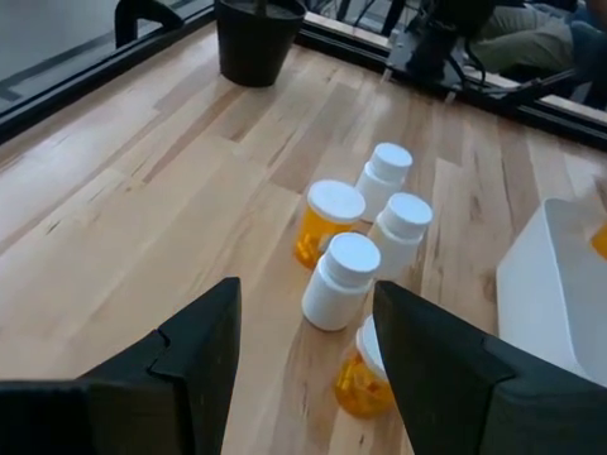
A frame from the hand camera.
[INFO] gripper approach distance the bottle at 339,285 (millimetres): 153
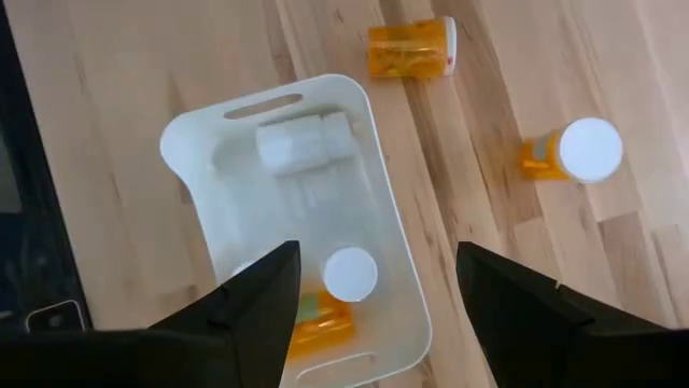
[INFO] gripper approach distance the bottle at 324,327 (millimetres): 120
